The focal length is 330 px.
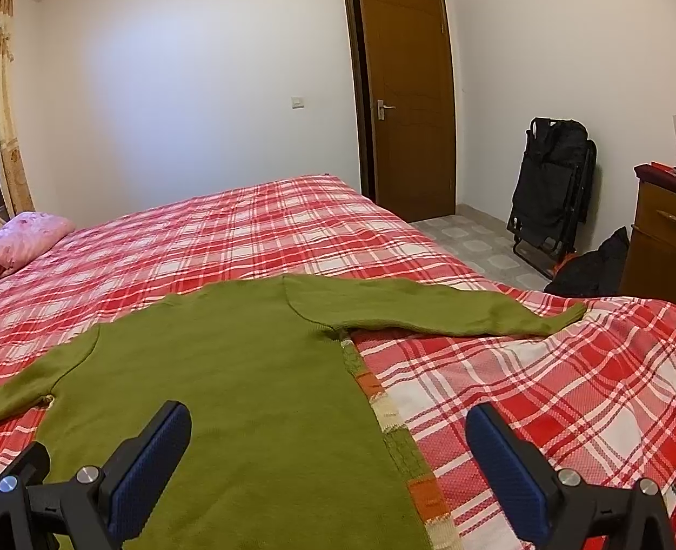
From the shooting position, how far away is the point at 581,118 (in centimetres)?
137.2

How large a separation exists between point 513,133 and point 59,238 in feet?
9.398

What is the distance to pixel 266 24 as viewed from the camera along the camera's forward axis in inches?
73.72

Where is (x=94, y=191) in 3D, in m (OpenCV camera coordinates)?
(-1.771, -0.669, 1.910)

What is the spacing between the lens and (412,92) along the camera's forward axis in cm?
228.3

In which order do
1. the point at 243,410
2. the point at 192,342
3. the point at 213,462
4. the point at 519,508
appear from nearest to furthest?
the point at 519,508, the point at 213,462, the point at 243,410, the point at 192,342

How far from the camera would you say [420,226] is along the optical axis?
2.622 metres

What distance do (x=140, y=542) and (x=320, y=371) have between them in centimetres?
25.0

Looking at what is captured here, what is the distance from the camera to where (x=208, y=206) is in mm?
1230

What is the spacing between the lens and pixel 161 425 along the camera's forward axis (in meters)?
0.085

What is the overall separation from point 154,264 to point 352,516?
674 millimetres

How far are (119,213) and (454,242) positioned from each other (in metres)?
2.466

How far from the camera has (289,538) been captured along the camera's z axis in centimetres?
18.5

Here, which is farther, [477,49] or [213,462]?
[477,49]

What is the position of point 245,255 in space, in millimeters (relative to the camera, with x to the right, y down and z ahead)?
(-192, -43, 676)

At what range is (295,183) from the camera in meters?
1.347

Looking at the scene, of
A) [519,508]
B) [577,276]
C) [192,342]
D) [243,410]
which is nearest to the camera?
[519,508]

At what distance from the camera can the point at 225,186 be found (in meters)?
2.259

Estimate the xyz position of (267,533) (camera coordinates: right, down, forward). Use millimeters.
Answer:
(-52, 190, 187)

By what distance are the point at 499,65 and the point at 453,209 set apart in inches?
54.17

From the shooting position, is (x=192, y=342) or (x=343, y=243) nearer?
(x=192, y=342)

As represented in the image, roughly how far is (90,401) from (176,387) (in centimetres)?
12.2

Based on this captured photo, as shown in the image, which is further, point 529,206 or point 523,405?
point 529,206
